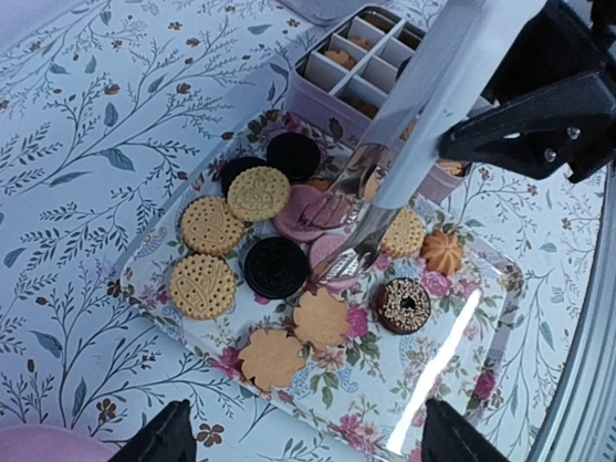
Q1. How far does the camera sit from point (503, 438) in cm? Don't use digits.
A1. Twenty-seven centimetres

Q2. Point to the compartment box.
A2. (366, 64)

